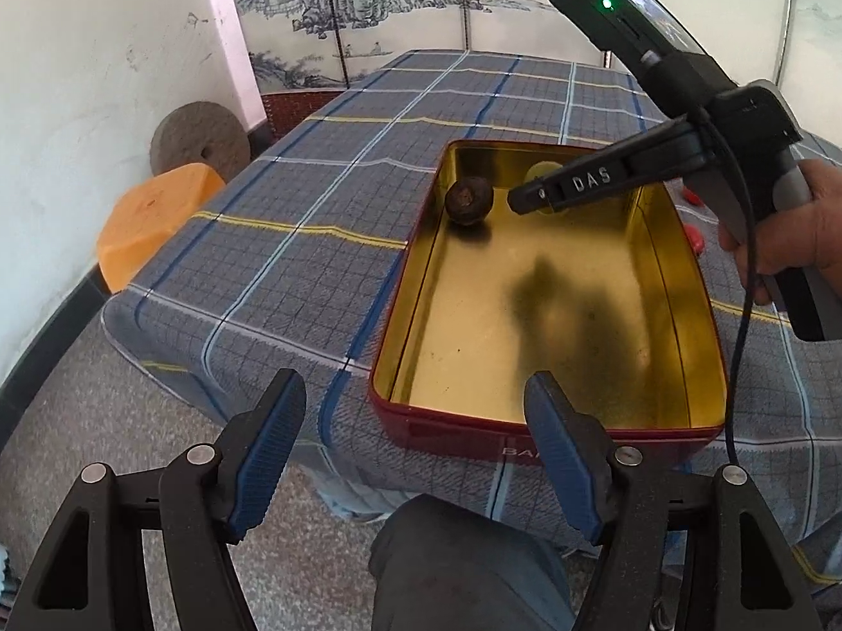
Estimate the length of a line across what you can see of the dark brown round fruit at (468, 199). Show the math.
Actual span ≈ 3.9 cm
Opposite edges: (468, 176), (468, 226)
Span in pixels = 226 - 176 = 50 px
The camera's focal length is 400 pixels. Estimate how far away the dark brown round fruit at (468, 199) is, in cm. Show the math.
Distance = focal length · actual span / span in pixels = 400 · 3.9 / 50 = 31.2 cm
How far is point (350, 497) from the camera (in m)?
0.576
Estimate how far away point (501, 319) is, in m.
0.246
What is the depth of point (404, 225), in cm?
32.3
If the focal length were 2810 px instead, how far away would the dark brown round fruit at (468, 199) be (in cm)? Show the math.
Distance = focal length · actual span / span in pixels = 2810 · 3.9 / 50 = 219.2 cm
